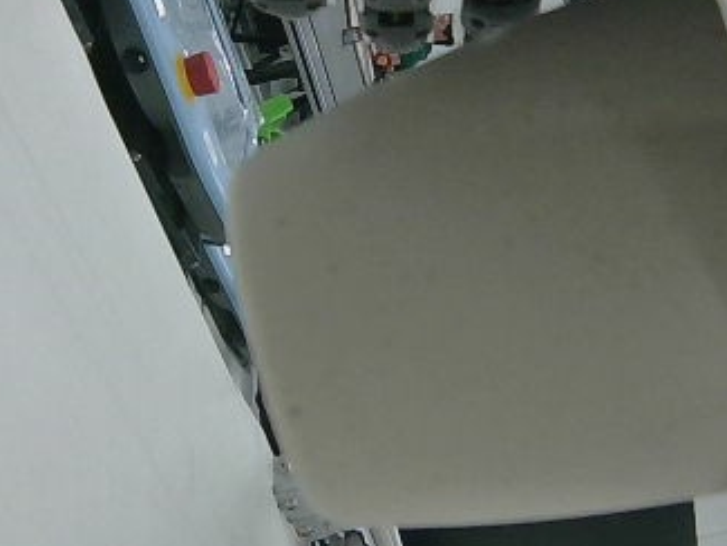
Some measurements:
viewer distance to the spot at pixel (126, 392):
0.50 m
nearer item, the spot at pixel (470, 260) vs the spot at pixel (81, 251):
The spot at pixel (470, 260)
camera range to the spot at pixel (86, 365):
0.46 m
